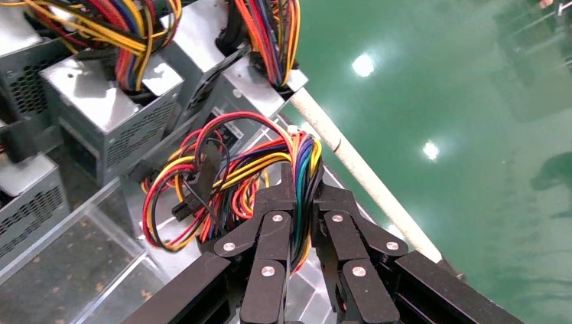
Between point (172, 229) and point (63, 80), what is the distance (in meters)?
0.181

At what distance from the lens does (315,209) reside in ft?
0.423

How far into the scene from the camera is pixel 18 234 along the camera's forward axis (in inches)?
9.66

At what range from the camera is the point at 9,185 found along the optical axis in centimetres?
19.7

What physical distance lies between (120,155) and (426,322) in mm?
294

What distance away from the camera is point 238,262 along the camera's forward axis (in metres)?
0.097

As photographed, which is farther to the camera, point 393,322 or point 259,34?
point 259,34

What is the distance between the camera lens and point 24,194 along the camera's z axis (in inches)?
8.00

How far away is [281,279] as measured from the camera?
8.5 cm

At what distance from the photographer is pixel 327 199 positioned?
0.432ft

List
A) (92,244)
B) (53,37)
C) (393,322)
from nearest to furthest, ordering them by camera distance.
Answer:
(393,322)
(53,37)
(92,244)

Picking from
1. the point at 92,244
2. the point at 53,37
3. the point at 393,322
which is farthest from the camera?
the point at 92,244

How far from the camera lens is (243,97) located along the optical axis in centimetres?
33.1

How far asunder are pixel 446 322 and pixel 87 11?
223mm

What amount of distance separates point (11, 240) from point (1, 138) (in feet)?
0.332

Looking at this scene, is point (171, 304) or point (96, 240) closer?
point (171, 304)

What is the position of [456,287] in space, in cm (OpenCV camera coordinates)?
(4.3, 3.2, 8.4)

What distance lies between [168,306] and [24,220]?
0.229 m

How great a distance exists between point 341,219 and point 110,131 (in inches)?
7.96

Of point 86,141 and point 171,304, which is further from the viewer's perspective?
point 86,141

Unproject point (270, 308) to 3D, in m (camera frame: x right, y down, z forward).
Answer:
(-0.004, 0.034, 0.075)

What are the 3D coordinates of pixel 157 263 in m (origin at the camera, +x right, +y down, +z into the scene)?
(-0.144, 0.114, 0.368)

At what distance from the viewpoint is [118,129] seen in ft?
0.835
